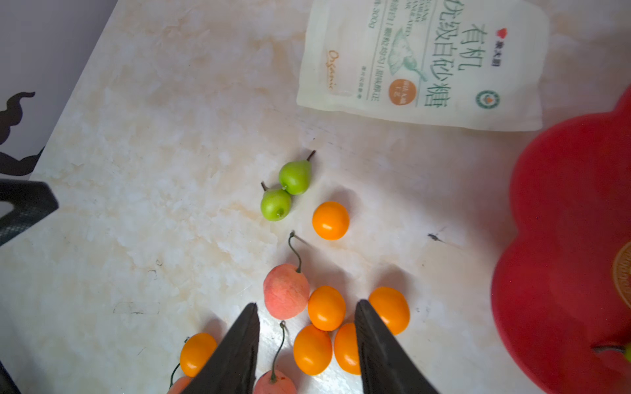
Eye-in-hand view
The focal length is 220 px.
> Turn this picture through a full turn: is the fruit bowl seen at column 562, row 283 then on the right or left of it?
right
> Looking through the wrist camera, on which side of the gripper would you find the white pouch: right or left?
right
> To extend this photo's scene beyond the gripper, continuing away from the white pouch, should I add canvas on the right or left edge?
left
